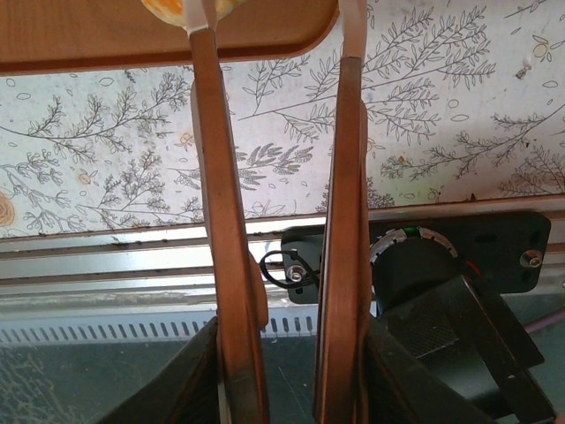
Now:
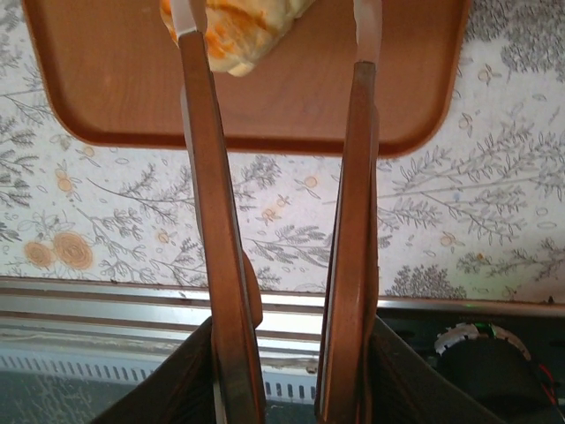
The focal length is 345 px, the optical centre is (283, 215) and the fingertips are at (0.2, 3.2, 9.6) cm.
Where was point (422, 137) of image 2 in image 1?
[323, 29]
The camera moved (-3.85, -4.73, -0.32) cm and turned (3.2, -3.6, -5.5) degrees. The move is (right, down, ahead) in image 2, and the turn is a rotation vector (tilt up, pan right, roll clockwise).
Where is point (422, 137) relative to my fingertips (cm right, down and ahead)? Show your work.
Match in image 1: (323, 29)
Lens distortion: small
Without the rotation = (323, 29) rotated by (-3.2, 3.6, 5.5) degrees = (360, 57)
Shift in y = 57 - 137 = -80 px
Pixels from centre = 57 - 215 = -158 px
Depth = (focal length × move down - pixels from centre × move ahead) / shift = (345 × (-4.73) - (-158) × (-0.32)) / (-80) = (-1631.85 - 50.56) / (-80) = -1682.41 / (-80) = 21.0 cm
Right of the camera = (x - centre x) × depth / focal length = (422 - 283) × 21.0 / 345 = 8.5 cm
Down from the camera = (y - centre y) × depth / focal length = (137 - 215) × 21.0 / 345 = -4.7 cm
Offset = (right, down, depth) - fingertips = (8.5, -4.7, 21.0) - (0.2, 3.2, 9.6) = (8.3, -7.9, 11.4) cm
Between the fingers? no
